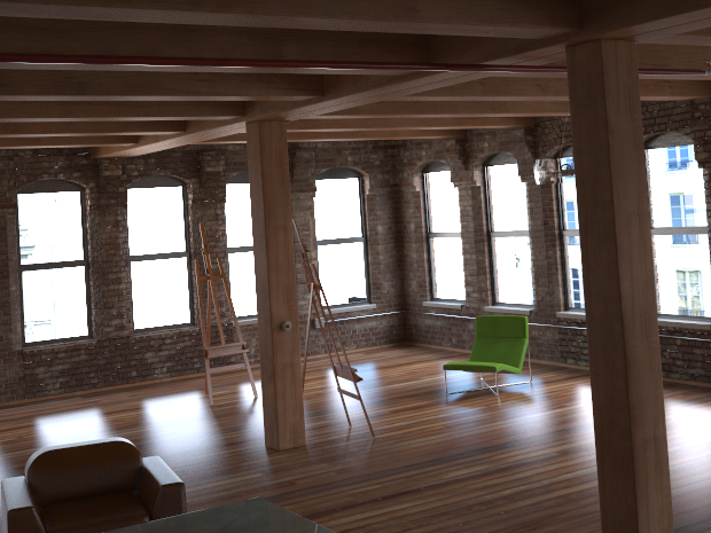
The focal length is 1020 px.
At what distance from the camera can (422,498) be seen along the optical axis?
785cm

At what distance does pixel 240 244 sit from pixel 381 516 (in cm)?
795

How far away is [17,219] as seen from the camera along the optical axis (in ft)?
43.3

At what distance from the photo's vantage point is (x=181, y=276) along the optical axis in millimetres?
14417

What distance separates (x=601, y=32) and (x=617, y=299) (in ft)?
4.96

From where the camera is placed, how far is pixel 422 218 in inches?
620

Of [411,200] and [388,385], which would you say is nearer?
[388,385]

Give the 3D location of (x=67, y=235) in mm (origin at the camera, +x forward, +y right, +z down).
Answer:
(13568, -3848, -416)

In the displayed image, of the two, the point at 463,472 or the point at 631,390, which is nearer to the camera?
the point at 631,390

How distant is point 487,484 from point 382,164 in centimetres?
851

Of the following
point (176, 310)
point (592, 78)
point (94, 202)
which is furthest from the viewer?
point (176, 310)

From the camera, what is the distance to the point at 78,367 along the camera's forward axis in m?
13.5

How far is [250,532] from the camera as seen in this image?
5.44 metres

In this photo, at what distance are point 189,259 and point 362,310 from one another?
2.92m

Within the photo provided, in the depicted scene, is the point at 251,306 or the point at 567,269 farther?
the point at 251,306

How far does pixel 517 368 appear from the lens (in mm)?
11953

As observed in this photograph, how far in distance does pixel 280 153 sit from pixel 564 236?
5.05 meters

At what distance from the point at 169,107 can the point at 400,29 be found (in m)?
4.24

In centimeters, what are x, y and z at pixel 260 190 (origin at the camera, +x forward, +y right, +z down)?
(954, -89, -71)

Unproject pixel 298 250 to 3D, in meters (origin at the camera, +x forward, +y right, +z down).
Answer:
(15.22, -0.85, -0.24)

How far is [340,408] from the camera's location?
11.5m

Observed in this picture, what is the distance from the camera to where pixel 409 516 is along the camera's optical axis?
7422 millimetres

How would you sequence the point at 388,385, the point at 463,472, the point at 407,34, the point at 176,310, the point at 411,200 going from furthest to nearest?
1. the point at 411,200
2. the point at 176,310
3. the point at 388,385
4. the point at 463,472
5. the point at 407,34
